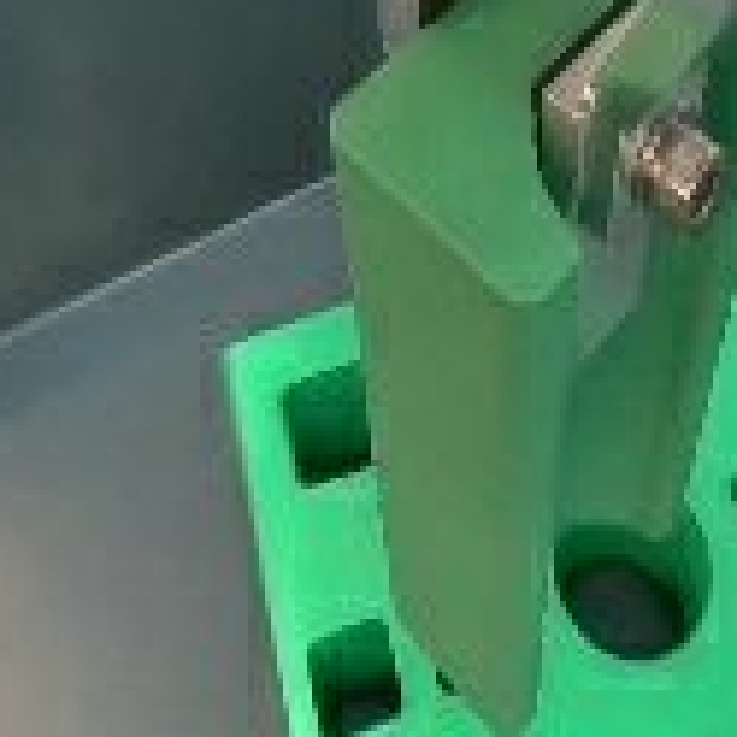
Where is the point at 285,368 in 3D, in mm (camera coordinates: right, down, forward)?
(-30, 0, 345)

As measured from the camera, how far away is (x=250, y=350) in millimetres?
351

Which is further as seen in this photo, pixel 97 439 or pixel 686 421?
pixel 97 439

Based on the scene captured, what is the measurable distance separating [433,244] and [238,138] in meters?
0.33

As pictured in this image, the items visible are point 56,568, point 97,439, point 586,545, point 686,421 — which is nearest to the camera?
point 686,421

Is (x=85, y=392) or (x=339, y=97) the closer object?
(x=85, y=392)

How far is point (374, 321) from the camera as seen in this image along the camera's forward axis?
13.6cm

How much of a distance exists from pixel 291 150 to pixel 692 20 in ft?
1.12

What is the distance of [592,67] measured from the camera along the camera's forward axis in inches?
4.59

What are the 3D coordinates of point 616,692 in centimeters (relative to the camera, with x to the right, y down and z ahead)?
(7.8, 7.6, 27.8)

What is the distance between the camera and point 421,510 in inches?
6.13

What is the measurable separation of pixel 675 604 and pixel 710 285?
8.10 inches

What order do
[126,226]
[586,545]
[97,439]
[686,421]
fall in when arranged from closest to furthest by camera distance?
[686,421]
[586,545]
[97,439]
[126,226]

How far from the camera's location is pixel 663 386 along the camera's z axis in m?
0.17

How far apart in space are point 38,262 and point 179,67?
90 millimetres

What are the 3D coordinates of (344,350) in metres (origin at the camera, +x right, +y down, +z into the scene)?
(-0.008, -0.005, 0.347)

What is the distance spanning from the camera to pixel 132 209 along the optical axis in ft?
1.40

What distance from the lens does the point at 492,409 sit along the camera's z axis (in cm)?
12.3

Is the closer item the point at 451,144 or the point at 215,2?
the point at 451,144

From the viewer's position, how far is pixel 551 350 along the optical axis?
4.47 inches

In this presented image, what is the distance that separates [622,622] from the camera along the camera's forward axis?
0.34m

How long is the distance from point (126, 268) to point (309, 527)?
16.9cm

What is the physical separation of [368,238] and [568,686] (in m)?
0.19
